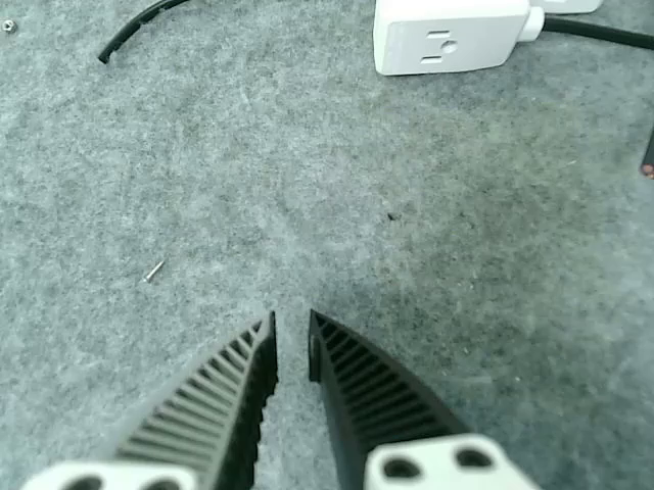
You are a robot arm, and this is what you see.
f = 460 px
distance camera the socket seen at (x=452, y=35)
159 mm

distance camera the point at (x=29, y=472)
155 mm

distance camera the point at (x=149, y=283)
169 mm

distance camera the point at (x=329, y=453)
144 mm

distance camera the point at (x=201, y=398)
90 mm

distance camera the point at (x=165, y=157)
182 mm

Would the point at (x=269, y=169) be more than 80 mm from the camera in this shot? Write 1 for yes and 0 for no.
1

